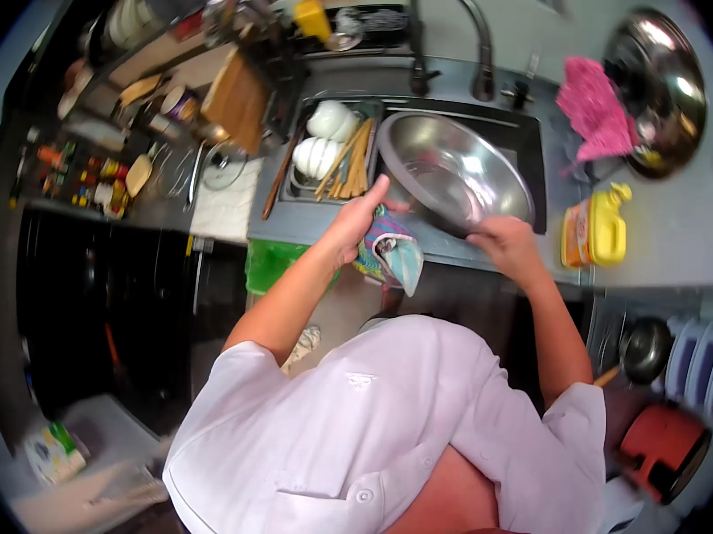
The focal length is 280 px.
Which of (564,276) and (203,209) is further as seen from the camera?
(203,209)

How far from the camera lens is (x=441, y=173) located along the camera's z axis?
1.936ft

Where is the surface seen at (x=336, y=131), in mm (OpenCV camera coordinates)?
(-54, -378, 694)

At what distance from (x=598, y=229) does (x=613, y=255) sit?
0.062 metres

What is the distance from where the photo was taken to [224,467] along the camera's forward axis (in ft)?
0.478

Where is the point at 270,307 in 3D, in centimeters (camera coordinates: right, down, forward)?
(-12.2, 5.8, 37.6)

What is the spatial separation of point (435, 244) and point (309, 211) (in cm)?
32.5

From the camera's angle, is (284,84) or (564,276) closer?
(564,276)

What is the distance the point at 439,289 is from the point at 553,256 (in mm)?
779

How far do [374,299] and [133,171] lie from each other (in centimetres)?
134.8

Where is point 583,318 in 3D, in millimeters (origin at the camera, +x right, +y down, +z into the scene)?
(608, 137, 536)

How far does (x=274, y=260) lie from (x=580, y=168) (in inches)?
35.74

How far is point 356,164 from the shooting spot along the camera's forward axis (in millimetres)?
669

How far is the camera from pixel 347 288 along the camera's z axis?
1.505m

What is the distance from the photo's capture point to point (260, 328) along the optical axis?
36.8cm

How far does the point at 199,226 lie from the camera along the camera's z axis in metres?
0.756

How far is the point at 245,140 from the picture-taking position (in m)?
0.599

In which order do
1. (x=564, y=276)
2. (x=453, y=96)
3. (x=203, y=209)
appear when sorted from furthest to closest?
(x=203, y=209) → (x=453, y=96) → (x=564, y=276)

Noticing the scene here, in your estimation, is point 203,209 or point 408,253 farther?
point 203,209

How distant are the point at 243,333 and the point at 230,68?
1.772 feet

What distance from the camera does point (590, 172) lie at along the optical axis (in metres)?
0.492

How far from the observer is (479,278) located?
4.372 ft

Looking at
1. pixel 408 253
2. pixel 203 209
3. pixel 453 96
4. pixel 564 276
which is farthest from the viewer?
pixel 203 209
